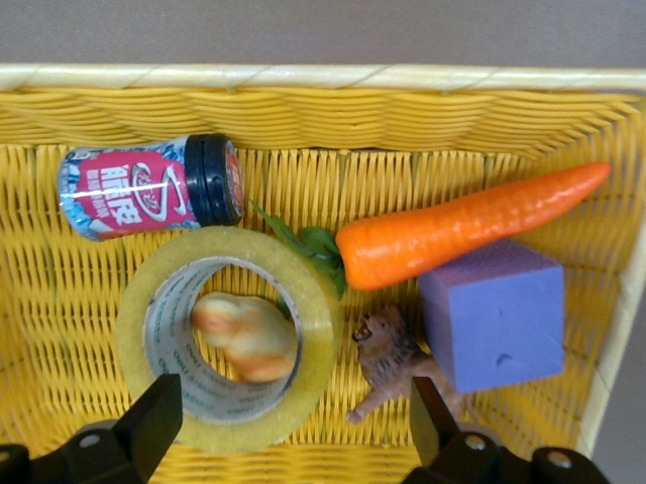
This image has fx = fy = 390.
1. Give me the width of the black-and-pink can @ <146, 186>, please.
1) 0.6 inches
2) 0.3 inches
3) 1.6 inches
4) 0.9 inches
3
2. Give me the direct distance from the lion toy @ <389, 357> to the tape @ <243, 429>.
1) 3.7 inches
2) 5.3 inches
1
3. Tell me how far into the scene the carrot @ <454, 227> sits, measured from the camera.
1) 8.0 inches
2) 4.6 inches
1
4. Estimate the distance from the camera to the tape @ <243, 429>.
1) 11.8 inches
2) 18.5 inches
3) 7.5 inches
3
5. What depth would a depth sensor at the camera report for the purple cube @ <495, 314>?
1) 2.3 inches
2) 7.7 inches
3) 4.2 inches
2
